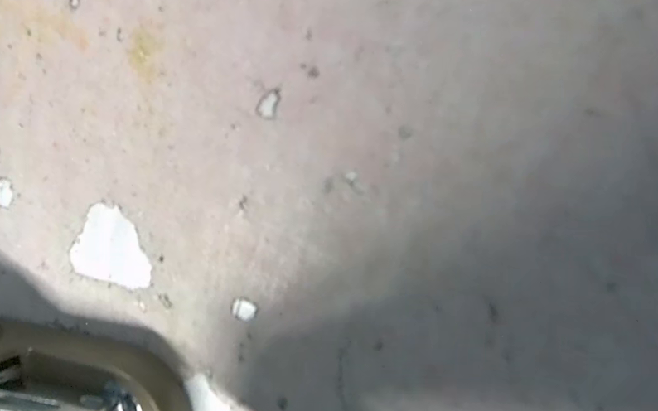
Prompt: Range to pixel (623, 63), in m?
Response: Somewhere near 0.077m.

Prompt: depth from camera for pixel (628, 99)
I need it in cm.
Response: Looks like 7.8cm.

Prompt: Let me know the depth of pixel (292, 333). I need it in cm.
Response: Somewhere near 10.2cm.

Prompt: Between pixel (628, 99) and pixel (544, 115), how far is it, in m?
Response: That's roughly 0.009m.

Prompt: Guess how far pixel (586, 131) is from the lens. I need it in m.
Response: Maybe 0.081m.

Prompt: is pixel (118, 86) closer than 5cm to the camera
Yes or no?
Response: No

